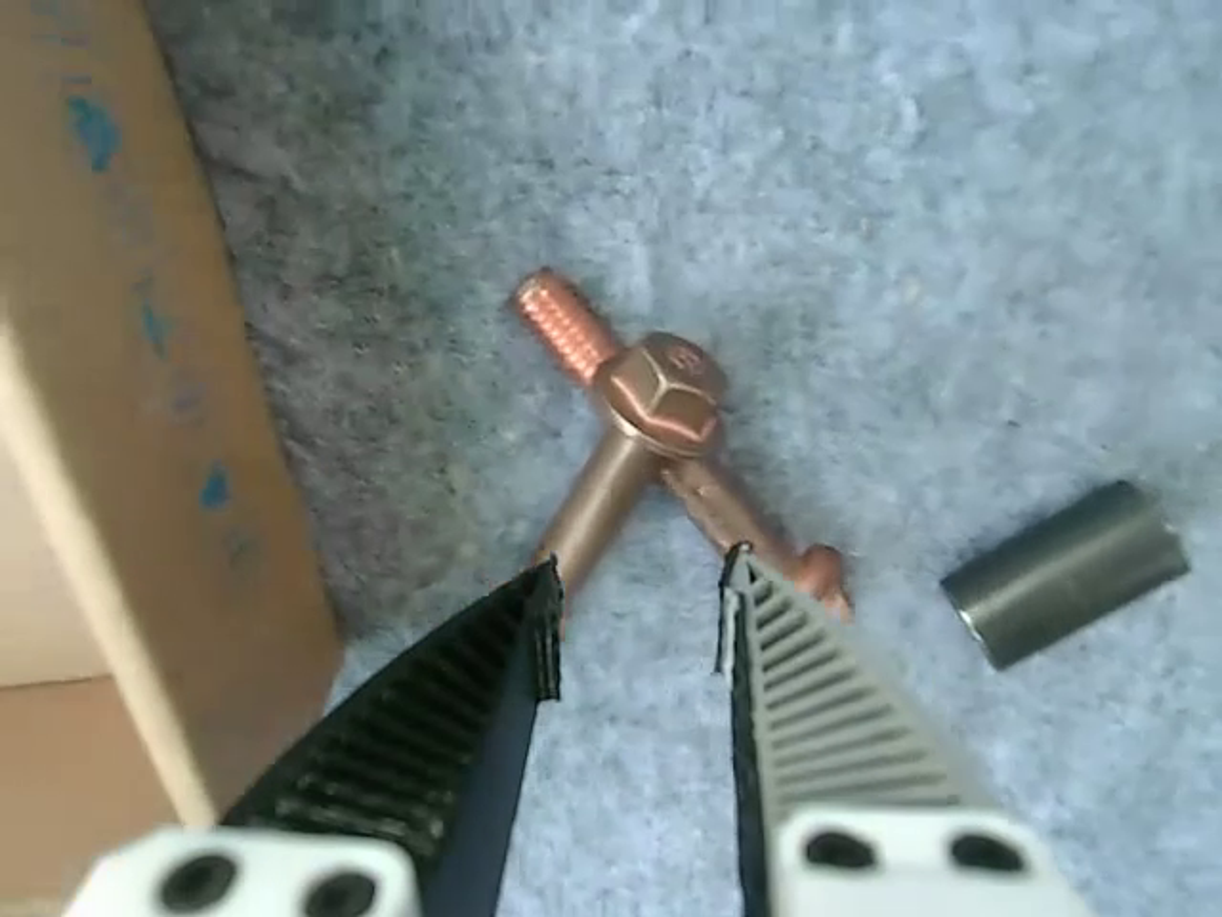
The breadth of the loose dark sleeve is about 1.8cm.
